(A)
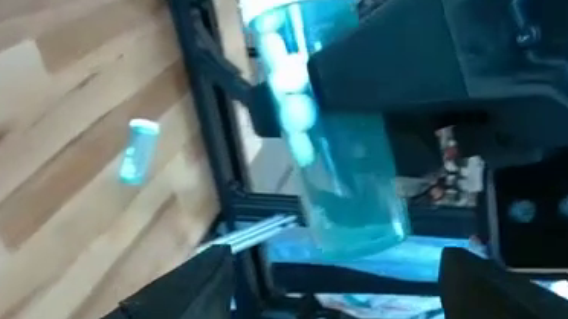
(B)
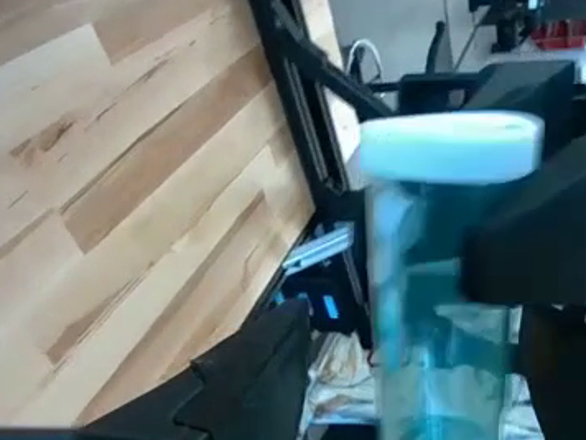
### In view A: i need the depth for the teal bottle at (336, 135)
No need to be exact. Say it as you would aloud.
fourteen centimetres

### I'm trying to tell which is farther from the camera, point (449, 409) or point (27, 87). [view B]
point (27, 87)

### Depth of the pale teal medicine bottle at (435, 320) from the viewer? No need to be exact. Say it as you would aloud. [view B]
nine centimetres

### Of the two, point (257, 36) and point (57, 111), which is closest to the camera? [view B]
point (57, 111)

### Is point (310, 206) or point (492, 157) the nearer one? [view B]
point (492, 157)

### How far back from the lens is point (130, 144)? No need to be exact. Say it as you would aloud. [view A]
fifty-one centimetres

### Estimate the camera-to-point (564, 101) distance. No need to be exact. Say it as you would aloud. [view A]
thirteen centimetres

